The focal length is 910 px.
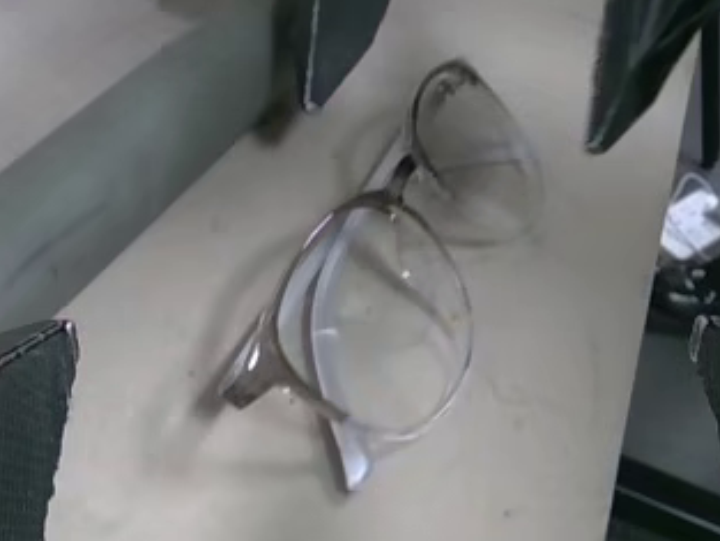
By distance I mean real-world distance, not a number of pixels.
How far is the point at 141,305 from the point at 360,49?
0.294 feet

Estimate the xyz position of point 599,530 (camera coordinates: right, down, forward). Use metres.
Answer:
(0.045, 0.050, 0.174)

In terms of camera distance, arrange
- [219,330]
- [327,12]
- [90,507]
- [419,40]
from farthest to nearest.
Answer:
[419,40]
[327,12]
[219,330]
[90,507]

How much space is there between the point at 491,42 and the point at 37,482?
236 millimetres

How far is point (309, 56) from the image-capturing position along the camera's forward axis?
0.22 m

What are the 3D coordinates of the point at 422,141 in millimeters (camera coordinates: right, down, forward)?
(16, -35, 247)

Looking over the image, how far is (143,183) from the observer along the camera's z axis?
0.637ft

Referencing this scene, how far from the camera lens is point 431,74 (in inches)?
10.61

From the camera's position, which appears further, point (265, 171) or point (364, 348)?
point (265, 171)

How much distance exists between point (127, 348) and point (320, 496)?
0.05m

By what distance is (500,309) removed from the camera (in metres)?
0.21

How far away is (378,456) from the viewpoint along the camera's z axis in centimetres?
17.7

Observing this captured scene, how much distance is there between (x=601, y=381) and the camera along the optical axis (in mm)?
201

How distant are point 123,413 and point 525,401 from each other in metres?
0.08

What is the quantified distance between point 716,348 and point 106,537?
107mm

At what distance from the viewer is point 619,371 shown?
0.20 meters

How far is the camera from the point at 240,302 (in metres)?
0.20

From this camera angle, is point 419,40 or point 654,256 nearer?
point 654,256

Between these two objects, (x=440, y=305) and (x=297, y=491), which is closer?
(x=297, y=491)

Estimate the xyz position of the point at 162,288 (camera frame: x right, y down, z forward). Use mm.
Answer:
(-44, 4, 198)

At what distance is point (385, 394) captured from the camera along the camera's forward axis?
0.616 ft

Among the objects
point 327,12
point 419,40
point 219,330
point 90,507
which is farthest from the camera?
point 419,40
